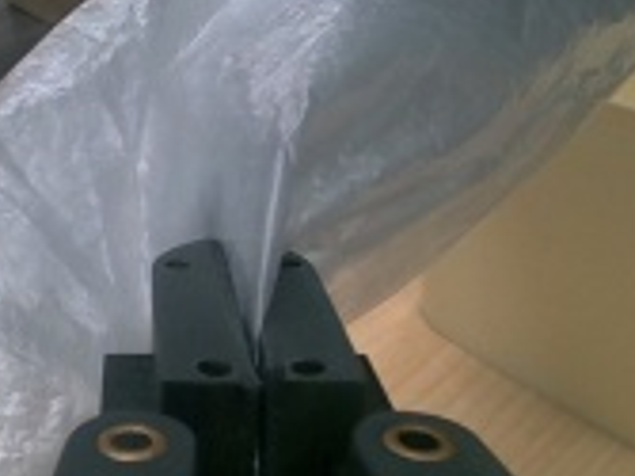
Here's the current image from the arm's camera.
From the camera's point of view, which is nearer: pixel (484, 257) or pixel (370, 428)? pixel (370, 428)
For pixel (325, 158) and pixel (226, 470), how much farther from the camera is the first? In millimeters, please. Leave out the unit. 40
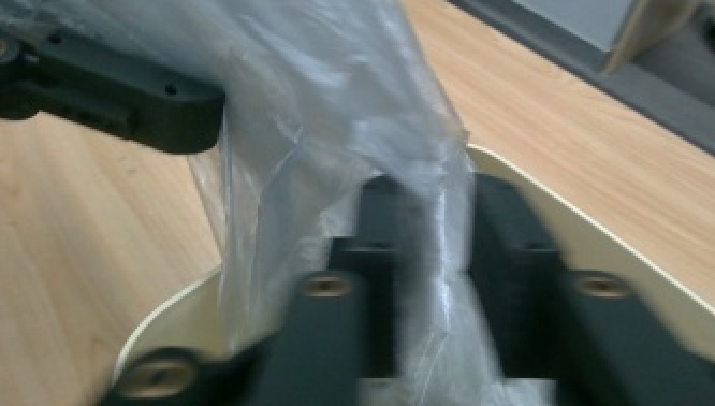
From the camera's point of view, which is nearer: pixel (535, 117) or pixel (713, 31)? pixel (535, 117)
For pixel (660, 91) and pixel (24, 314), how much farther from the camera is the first? In millimeters, please. Leave out the unit. 1109
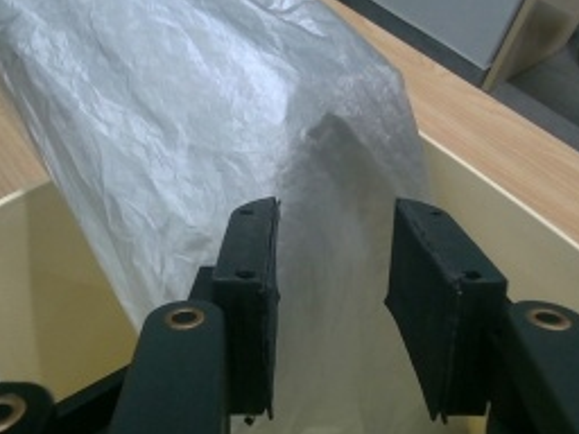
From the camera's point of view, which is nearer: pixel (243, 116) or pixel (498, 59)? pixel (243, 116)
